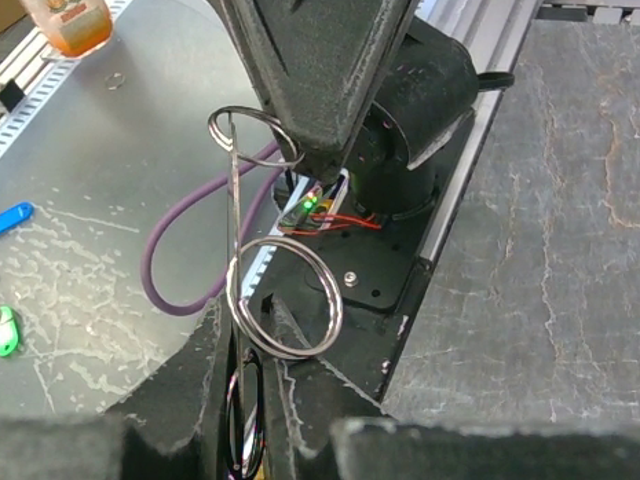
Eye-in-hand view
Q: I need to know if the spot at pixel (461, 157) is closer than 100 cm to the camera. (yes/no)
A: yes
Q: I need to know if the spot at pixel (537, 50) is closer than 68 cm to the camera. (yes/no)
A: yes
Q: I need to know if the spot at pixel (476, 149) is closer than 60 cm to the camera. (yes/no)
A: yes
